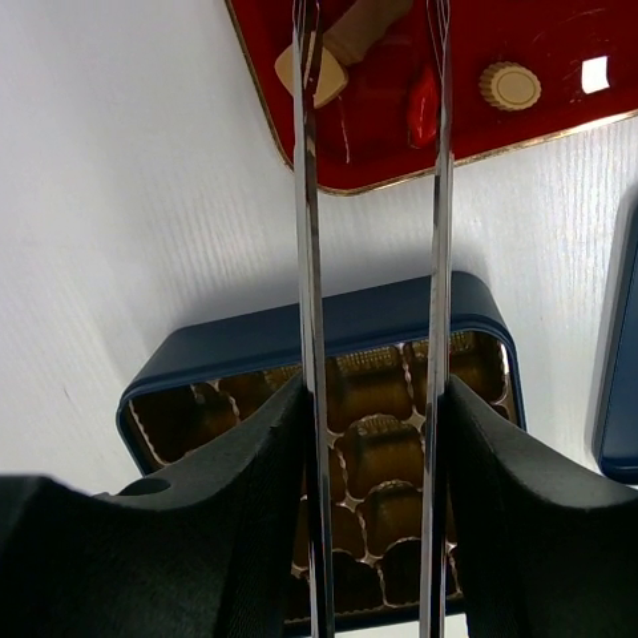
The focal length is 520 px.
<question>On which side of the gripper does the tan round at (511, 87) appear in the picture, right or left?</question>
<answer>right</answer>
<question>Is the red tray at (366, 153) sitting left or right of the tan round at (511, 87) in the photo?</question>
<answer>left</answer>
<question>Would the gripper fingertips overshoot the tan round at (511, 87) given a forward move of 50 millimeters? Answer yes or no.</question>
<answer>No</answer>
